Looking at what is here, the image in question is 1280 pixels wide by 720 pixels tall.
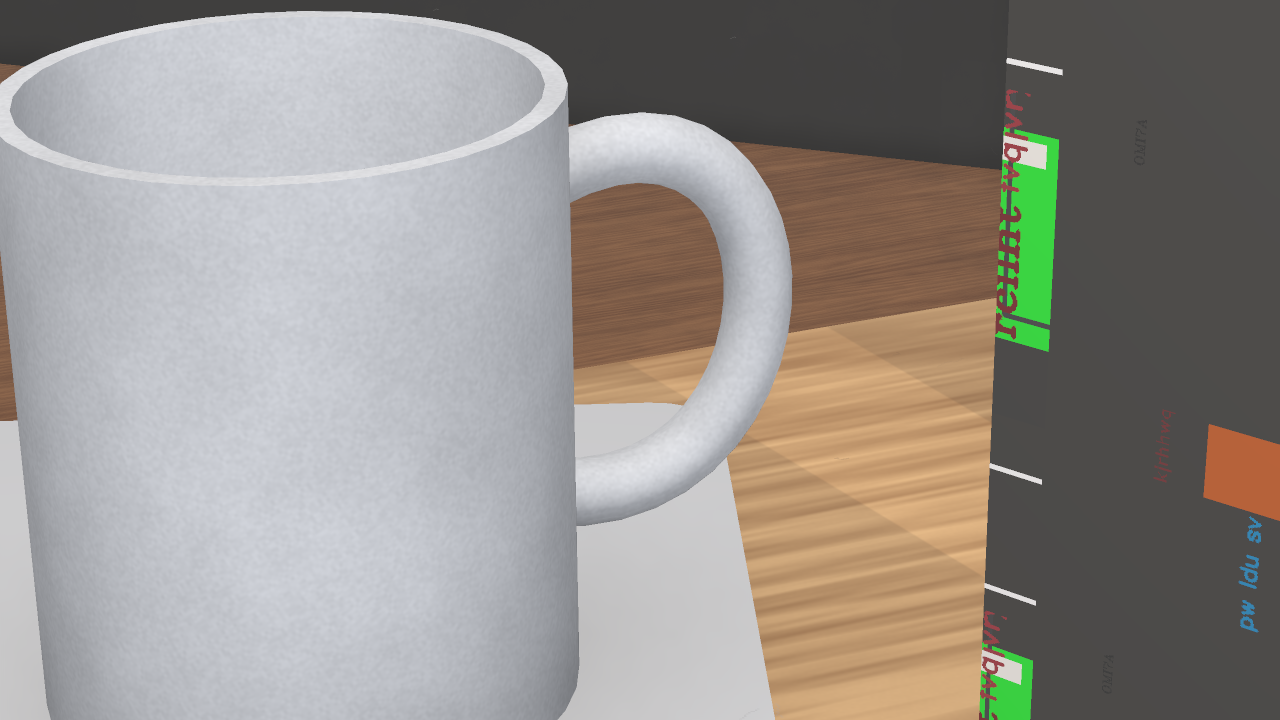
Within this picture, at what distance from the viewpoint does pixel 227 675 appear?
368mm

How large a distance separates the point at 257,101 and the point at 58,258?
65 mm

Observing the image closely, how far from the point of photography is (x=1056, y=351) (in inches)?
10.80

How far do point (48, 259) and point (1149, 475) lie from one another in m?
0.15

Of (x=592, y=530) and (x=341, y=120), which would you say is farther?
(x=592, y=530)

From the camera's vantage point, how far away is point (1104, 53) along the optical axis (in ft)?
0.85

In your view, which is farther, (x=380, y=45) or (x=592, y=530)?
(x=592, y=530)

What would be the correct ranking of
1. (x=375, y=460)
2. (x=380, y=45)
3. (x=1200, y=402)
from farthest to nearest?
(x=380, y=45) > (x=375, y=460) > (x=1200, y=402)

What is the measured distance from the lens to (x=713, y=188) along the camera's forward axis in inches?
15.81

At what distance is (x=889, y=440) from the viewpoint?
483 millimetres

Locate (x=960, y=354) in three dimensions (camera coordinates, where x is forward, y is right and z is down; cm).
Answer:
(51.7, 5.8, -0.1)

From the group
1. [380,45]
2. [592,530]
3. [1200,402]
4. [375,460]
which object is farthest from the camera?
[592,530]

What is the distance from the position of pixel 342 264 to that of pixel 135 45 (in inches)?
2.82

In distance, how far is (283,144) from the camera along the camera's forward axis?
41.5 centimetres

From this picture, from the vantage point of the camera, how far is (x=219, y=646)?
1.201 feet

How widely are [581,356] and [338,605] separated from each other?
6.808ft

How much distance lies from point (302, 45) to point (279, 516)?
0.08 m

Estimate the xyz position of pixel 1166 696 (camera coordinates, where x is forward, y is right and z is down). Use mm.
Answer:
(278, 51, 33)

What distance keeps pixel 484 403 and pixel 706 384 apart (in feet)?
0.20

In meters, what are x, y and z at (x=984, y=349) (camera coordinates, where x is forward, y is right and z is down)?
(0.519, 0.063, -0.002)

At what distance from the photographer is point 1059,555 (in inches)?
11.09

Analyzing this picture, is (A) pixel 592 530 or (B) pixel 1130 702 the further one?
(A) pixel 592 530

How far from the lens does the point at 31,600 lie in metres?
0.43
